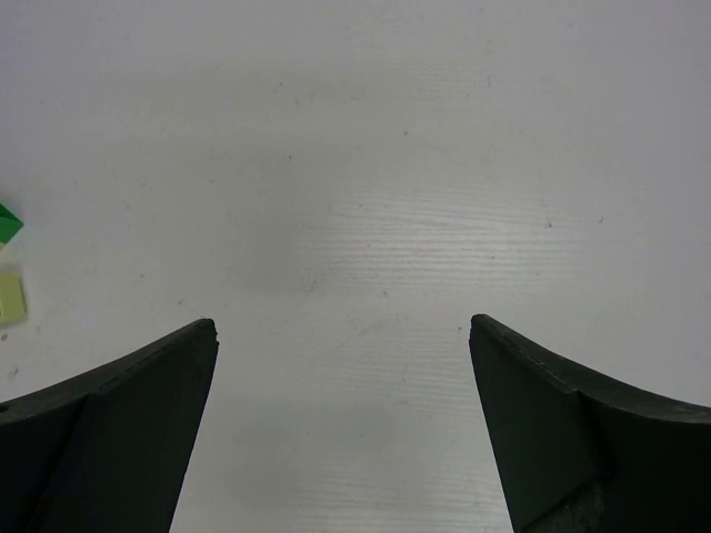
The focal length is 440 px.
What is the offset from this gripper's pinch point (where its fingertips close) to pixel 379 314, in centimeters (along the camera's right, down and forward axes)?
(2.0, 1.2, 16.0)

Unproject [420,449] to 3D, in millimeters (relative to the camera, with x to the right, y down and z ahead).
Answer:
(43, 122, 297)

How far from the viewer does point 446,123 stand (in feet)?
1.07

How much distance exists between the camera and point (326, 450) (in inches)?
11.74

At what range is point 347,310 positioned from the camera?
31.0cm

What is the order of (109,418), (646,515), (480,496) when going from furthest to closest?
(480,496)
(109,418)
(646,515)

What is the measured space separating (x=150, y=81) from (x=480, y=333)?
323mm

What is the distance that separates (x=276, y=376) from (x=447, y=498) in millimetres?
142

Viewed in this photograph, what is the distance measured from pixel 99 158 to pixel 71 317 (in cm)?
11.9

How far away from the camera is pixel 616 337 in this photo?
305 millimetres

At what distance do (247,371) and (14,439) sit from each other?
24.8cm

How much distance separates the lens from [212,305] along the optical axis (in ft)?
1.02

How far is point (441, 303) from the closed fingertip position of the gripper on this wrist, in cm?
17.3

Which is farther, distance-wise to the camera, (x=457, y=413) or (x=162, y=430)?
(x=457, y=413)

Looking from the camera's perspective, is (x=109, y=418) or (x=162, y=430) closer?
(x=109, y=418)

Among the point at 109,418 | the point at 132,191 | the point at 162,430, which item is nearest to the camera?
the point at 109,418

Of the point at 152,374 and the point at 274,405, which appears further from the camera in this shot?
the point at 274,405

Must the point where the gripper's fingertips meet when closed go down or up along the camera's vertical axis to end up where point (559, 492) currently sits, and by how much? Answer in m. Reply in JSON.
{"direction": "down", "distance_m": 0.024}

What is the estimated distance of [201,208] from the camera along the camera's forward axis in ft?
1.05

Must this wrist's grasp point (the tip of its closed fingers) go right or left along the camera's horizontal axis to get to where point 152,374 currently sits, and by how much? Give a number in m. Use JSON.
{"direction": "left", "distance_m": 0.044}

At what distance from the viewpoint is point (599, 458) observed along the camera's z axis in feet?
0.23

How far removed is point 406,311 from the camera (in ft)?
1.01

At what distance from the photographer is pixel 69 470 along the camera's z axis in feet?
0.24

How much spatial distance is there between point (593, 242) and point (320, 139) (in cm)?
21.2

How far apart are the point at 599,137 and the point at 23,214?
1.412 feet

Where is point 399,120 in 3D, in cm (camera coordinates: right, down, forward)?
(3.1, -11.1, 32.6)

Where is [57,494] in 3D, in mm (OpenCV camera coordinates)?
(-49, 37, 71)
